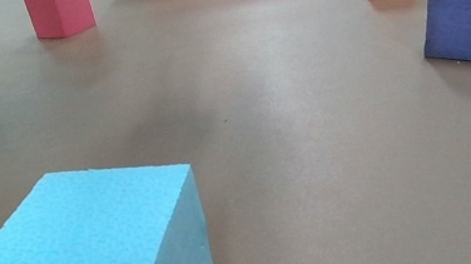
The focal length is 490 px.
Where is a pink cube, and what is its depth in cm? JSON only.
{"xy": [59, 6], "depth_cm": 62.8}
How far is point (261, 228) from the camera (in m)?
0.242
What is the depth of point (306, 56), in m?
0.438
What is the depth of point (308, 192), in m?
0.262
